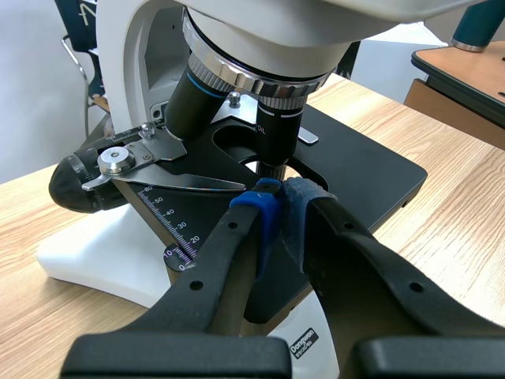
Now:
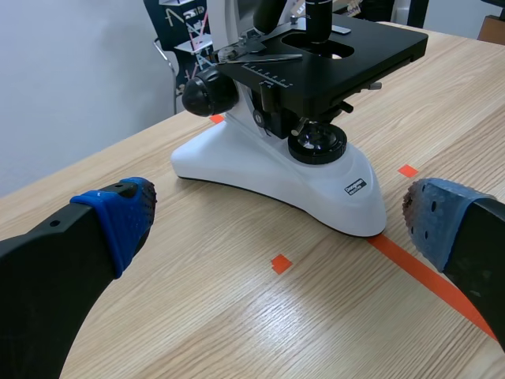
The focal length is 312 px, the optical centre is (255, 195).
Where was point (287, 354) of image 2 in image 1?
out of view
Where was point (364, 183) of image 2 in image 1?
[315, 336]
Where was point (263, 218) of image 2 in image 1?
hidden
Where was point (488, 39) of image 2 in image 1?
[415, 101]
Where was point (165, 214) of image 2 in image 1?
[18, 344]
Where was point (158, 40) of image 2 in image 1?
[67, 38]
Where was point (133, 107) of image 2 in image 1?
[30, 112]
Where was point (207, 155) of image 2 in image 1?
[94, 259]
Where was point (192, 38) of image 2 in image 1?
hidden
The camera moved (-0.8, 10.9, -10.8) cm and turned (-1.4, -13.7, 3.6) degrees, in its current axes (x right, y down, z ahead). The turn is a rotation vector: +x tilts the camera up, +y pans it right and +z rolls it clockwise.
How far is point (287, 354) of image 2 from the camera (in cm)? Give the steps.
In image 1: out of view, so can't triangulate
Depth by eye ≈ 27.5 cm
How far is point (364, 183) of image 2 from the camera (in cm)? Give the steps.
In image 1: (315, 336)
Lens distortion: small
Corrected for the turn = (315, 336) rotated by (1.4, 13.7, -3.6) degrees = (406, 331)
Disparity in y = 331 - 183 = 148 px
Pixels from centre = 331 - 195 = 136 px
Depth = (focal length * move down - pixels from centre * move ahead) / disparity = (312 * 10.9 - 136 * (-10.8)) / 148 = (3400.8 - (-1468.8)) / 148 = 4869.6 / 148 = 32.9 cm
